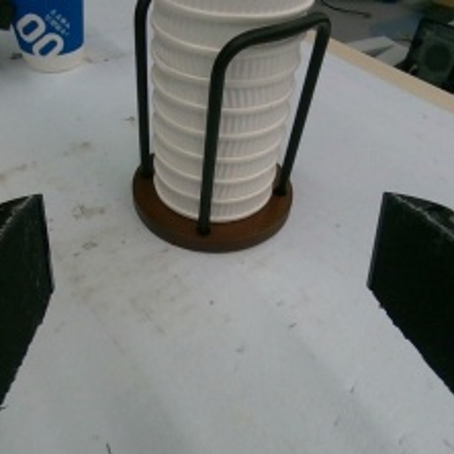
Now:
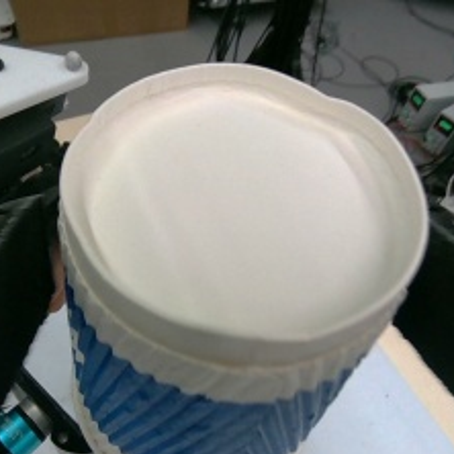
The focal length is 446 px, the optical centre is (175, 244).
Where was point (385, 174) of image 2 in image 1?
out of view
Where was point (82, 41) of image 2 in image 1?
hidden
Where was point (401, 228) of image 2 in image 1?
out of view
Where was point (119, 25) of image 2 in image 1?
hidden
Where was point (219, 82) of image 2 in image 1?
out of view
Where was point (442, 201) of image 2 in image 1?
hidden
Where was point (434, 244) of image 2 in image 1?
out of view
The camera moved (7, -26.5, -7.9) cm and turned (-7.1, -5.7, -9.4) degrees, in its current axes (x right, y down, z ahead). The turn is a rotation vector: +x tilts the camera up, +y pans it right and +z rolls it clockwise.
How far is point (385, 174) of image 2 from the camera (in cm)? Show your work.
Match in image 1: out of view, so can't triangulate
Depth by eye ≈ 9.0 cm
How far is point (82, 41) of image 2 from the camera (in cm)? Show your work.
Match in image 1: hidden, so can't triangulate
Depth by eye ≈ 192.4 cm
